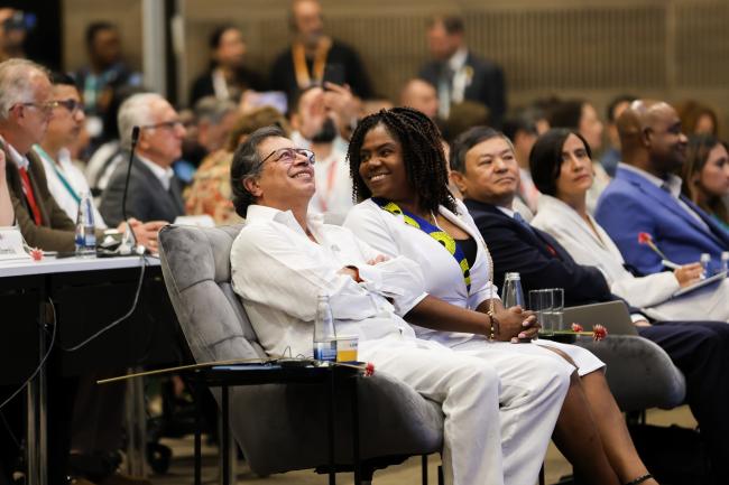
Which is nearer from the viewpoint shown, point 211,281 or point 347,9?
point 211,281

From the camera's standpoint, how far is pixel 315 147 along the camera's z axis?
1355 cm

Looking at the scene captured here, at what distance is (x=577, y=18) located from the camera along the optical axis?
67.7ft

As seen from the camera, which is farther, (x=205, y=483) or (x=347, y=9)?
(x=347, y=9)

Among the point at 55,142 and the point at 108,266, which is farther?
the point at 55,142

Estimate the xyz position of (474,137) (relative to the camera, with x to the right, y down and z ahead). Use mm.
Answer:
(444, -424, 9988)

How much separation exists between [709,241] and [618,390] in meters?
2.18

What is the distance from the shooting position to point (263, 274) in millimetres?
7691

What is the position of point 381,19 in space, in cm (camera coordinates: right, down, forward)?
(15, -188, 2099)

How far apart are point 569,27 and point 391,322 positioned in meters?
13.0

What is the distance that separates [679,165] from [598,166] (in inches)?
163

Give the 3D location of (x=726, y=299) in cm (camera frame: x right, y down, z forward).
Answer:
(153, 24, 1055)

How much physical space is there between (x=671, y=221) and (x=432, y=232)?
2810 mm

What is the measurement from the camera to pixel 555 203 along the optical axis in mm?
10547

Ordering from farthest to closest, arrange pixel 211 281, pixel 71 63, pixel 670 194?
pixel 71 63
pixel 670 194
pixel 211 281

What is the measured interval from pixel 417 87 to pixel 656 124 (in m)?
5.00

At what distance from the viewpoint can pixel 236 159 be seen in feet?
27.3

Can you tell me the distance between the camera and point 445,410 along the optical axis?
7422mm

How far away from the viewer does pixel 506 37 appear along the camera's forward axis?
2084 cm

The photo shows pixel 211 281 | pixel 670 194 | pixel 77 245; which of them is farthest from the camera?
pixel 670 194

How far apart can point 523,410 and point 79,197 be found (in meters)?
3.98

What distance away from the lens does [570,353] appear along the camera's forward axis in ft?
27.4

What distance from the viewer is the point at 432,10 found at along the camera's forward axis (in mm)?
20959
